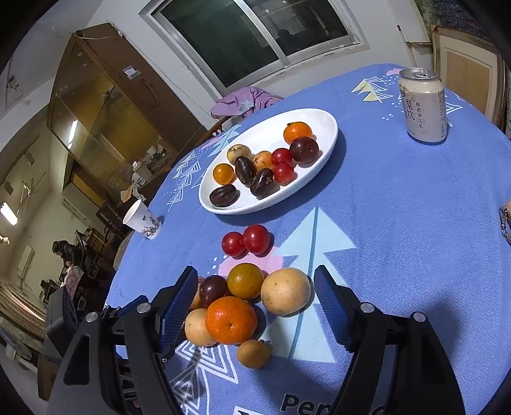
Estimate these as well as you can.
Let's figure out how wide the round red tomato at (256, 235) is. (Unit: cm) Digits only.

3.0

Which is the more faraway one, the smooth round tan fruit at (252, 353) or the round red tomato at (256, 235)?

round red tomato

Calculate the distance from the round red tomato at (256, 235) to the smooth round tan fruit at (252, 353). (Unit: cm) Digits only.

12.1

